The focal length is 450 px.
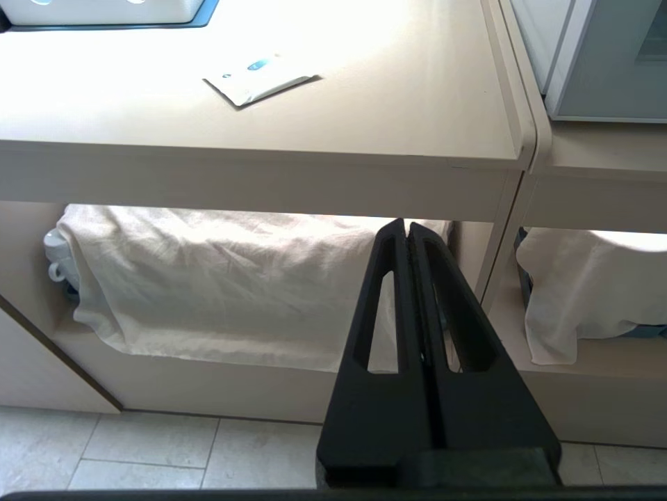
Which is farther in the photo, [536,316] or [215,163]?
[536,316]

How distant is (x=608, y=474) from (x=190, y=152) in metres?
1.19

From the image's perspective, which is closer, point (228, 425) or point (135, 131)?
point (135, 131)

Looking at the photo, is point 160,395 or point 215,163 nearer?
point 215,163

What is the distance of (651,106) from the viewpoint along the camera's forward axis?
0.46 meters

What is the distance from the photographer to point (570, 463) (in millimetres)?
1083

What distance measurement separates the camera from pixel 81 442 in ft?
4.02

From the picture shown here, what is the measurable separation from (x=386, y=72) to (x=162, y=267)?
1.843ft

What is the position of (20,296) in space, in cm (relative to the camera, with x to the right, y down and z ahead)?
(-57.8, 8.5, 87.9)

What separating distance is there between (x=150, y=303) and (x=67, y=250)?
178 millimetres

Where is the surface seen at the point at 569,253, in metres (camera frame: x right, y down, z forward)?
(0.423, 0.006, 0.781)

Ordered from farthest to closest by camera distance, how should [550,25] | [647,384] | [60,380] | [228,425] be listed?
[228,425]
[60,380]
[647,384]
[550,25]

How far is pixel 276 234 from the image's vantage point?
0.85 metres

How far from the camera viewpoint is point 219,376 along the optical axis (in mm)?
1006

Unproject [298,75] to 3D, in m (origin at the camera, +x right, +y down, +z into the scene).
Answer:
(-0.044, -0.223, 0.587)

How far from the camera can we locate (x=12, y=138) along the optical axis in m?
0.54

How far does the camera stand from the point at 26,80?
630 millimetres

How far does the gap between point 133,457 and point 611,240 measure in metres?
1.21

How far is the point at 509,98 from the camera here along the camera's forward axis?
1.674ft

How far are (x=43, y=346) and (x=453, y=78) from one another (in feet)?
3.06

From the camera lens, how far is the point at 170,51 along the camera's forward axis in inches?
26.05

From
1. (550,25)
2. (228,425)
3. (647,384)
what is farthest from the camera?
(228,425)

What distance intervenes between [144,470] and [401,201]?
104.5cm
